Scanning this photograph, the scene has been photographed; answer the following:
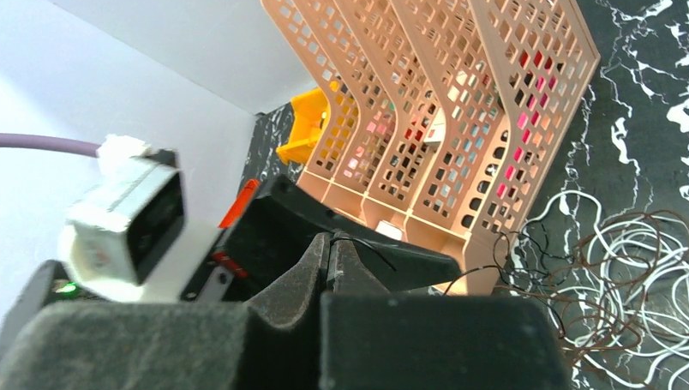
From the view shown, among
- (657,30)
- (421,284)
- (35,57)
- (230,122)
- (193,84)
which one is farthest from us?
(230,122)

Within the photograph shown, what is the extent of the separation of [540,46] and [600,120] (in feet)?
0.390

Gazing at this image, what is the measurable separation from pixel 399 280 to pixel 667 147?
0.310 metres

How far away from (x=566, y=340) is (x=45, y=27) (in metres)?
1.028

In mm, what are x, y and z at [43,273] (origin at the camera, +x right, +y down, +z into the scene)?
(-155, 40, 191)

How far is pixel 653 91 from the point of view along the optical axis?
36.5 cm

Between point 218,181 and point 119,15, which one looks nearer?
point 119,15

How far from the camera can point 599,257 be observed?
0.349m

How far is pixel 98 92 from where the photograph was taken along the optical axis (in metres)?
0.805

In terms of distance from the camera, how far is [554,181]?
1.324 feet

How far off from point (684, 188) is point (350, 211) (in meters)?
0.386

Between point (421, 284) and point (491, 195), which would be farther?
point (491, 195)

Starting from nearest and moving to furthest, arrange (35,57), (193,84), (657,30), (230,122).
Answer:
(657,30)
(35,57)
(193,84)
(230,122)

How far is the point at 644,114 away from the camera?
0.365 m

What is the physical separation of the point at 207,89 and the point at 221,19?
0.870 ft

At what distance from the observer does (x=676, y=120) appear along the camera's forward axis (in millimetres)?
344

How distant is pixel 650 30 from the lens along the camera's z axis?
0.389 m

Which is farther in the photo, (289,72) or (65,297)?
(289,72)

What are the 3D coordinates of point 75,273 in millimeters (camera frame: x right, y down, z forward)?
(-113, 33, 156)

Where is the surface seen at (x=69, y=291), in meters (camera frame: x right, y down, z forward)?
(-0.138, 0.049, 0.186)

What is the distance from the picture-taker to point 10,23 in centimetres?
71.9

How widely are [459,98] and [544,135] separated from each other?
0.325 ft

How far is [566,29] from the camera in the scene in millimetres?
366
